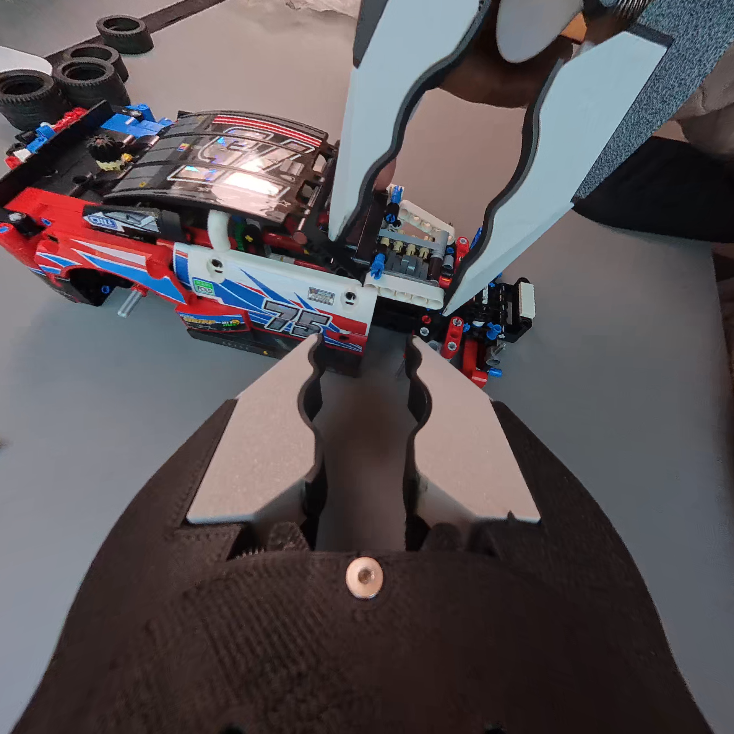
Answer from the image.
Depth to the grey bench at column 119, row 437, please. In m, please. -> 0.147 m
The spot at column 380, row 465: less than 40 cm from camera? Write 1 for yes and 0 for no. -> 1
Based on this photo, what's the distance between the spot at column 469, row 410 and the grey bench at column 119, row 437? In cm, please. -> 16.0 cm
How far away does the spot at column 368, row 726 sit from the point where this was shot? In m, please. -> 0.037 m
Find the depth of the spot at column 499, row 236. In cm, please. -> 12.1 cm
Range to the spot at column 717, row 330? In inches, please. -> 8.8 in
